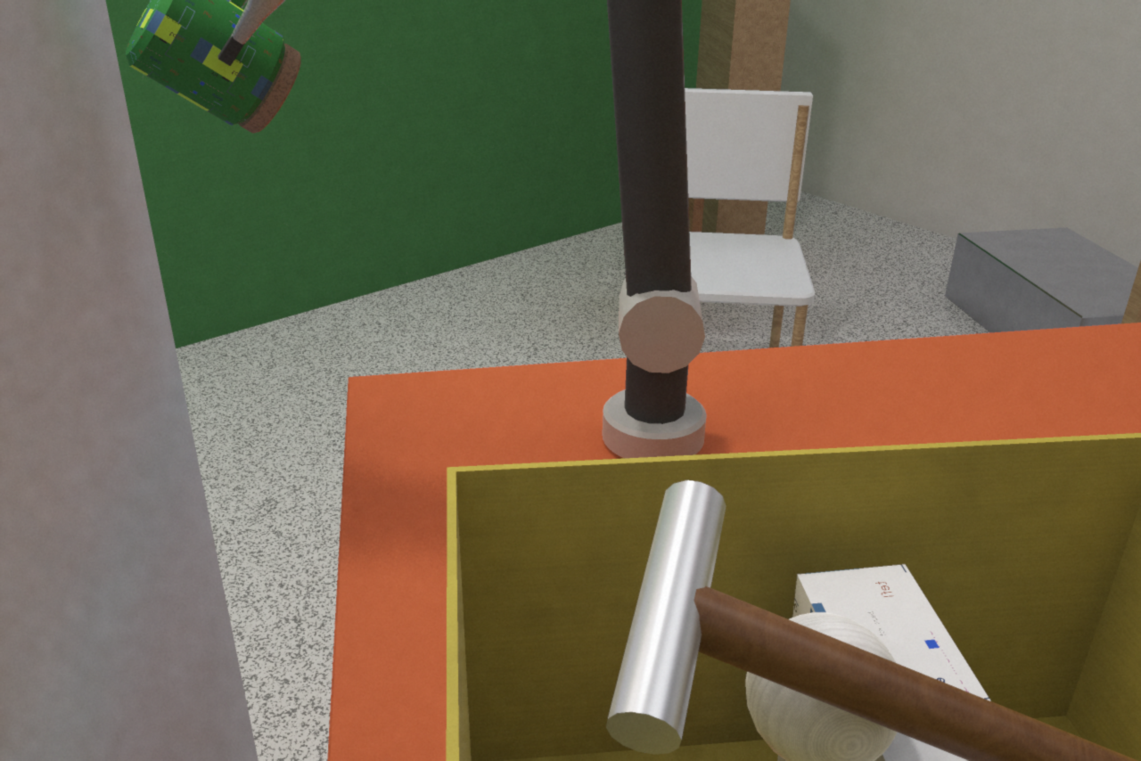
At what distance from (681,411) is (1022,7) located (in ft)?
10.99

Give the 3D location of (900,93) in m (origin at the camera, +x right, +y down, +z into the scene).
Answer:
(1.348, -1.173, 4.041)

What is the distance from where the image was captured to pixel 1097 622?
61.5cm

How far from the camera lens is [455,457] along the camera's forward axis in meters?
0.92

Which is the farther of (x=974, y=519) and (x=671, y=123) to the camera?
(x=671, y=123)

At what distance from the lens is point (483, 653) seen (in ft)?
1.88

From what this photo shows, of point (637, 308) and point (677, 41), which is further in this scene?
point (637, 308)

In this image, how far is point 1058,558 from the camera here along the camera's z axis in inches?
23.04

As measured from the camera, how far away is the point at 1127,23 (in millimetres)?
3324

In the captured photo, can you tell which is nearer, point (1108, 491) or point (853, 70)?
point (1108, 491)

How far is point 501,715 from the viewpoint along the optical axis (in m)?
0.60

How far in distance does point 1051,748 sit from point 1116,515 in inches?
9.68

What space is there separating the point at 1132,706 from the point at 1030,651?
0.06m

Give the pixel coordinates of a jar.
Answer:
(196, 69)

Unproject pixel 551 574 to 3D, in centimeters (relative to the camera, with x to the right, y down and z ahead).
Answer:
(-1.1, 10.8, 55.0)

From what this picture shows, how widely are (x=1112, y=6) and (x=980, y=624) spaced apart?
11.362 ft

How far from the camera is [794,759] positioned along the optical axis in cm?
41.2

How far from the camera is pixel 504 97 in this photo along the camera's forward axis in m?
3.55
